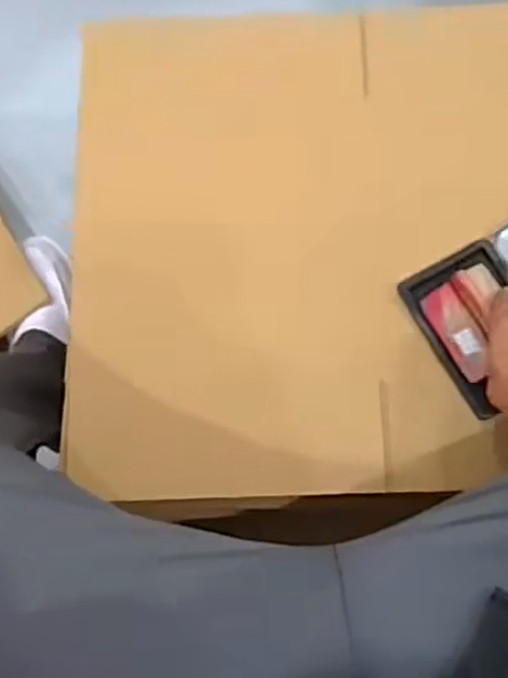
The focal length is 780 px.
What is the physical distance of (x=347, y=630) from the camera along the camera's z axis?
49.5cm

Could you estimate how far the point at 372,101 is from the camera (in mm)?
758

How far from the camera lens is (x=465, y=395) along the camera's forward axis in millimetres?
675

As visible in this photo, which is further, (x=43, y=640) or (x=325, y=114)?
(x=325, y=114)

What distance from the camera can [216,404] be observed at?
69.2cm

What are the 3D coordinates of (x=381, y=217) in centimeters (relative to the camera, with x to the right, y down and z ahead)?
(12.2, -11.6, 74.0)

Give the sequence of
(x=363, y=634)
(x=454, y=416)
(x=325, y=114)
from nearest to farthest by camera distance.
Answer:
(x=363, y=634), (x=454, y=416), (x=325, y=114)

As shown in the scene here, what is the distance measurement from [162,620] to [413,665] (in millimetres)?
162

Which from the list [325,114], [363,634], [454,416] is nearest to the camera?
[363,634]

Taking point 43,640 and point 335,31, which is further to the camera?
point 335,31

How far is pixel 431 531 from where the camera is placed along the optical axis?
534mm

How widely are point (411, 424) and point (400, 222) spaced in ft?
0.64

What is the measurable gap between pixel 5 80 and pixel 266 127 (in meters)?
1.46

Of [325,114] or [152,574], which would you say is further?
[325,114]

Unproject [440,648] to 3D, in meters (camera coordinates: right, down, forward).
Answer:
(0.117, 0.194, 0.486)

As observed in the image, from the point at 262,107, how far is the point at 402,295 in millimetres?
228

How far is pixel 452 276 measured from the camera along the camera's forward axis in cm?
68.3

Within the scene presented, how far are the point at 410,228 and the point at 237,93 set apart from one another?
0.685 feet

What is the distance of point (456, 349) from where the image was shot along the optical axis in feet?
2.23

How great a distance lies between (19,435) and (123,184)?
0.24 m

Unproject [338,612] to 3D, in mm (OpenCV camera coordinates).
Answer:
(55, 175, 500)

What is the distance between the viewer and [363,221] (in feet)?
2.43

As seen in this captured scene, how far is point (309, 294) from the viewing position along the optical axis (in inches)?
28.47
